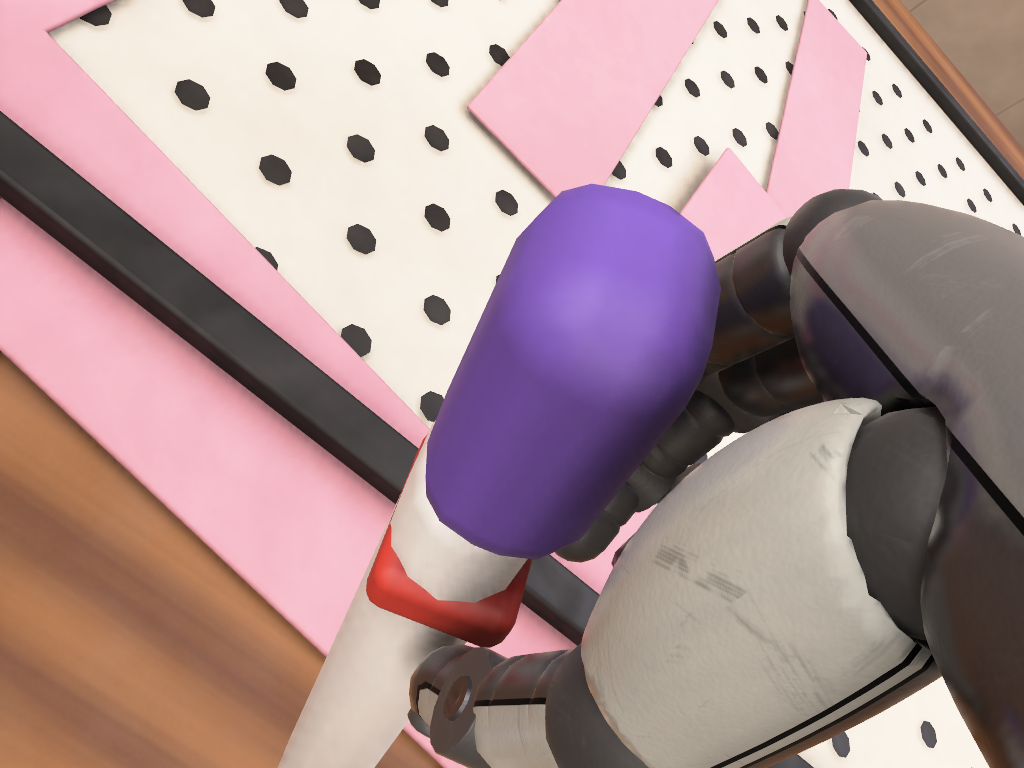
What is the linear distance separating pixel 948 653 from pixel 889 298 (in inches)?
1.35

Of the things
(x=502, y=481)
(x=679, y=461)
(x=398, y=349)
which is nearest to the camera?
(x=502, y=481)

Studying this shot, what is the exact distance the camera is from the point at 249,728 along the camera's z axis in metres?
0.381

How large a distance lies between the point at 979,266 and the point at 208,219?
1.345 ft

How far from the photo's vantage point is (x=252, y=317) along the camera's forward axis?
42.8 cm

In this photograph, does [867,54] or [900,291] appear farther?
[867,54]

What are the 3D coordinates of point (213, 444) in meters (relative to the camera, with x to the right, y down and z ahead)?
(-0.127, 0.026, 0.410)

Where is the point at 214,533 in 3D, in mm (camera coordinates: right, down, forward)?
(-122, 61, 397)

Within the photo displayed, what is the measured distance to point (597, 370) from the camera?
0.309 feet

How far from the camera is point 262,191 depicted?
475 millimetres

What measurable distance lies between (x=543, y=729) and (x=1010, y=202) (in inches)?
46.30

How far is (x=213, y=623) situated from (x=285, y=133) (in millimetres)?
250

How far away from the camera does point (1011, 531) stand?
0.062 metres

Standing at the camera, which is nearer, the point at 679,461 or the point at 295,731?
the point at 679,461

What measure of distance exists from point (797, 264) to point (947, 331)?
3.0 centimetres

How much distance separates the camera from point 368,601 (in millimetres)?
151

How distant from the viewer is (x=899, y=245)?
0.093m

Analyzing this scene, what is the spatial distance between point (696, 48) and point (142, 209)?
1.709 feet

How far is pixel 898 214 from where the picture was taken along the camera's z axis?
0.327ft

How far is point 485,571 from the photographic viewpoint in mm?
128

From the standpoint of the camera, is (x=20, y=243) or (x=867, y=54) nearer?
(x=20, y=243)

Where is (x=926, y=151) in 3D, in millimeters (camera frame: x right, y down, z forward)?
(432, -243, 1009)

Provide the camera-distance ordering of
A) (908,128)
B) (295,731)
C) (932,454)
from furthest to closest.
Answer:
(908,128)
(295,731)
(932,454)
